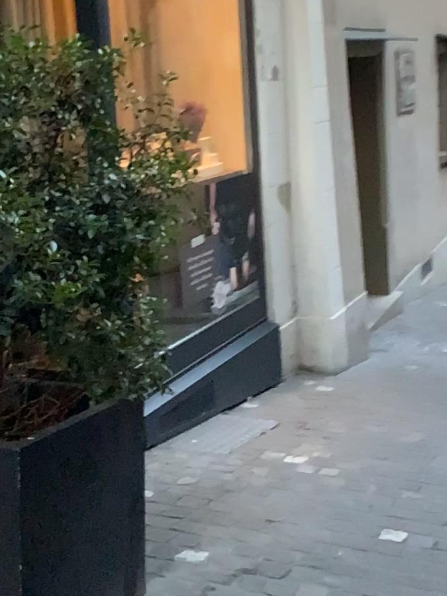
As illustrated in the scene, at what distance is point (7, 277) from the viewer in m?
2.44

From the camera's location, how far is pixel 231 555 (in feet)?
11.2

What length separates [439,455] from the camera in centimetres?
444

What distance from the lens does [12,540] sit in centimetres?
260

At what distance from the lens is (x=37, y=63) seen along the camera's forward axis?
2664 mm

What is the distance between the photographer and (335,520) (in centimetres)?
371

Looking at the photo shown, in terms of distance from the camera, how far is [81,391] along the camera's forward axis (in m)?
2.69

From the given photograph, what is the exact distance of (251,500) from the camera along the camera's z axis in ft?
12.8
